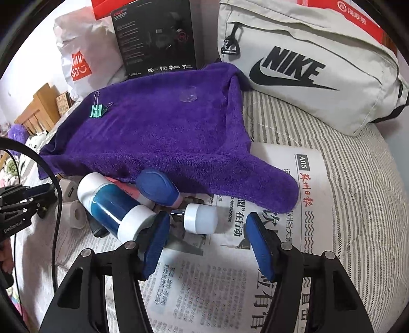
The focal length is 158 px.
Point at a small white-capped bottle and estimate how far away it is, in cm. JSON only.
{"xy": [201, 217], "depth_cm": 10.8}
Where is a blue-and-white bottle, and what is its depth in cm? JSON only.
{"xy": [115, 205], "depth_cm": 9.9}
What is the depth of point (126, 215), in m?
0.096
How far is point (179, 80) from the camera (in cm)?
24.3
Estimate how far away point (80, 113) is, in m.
0.238
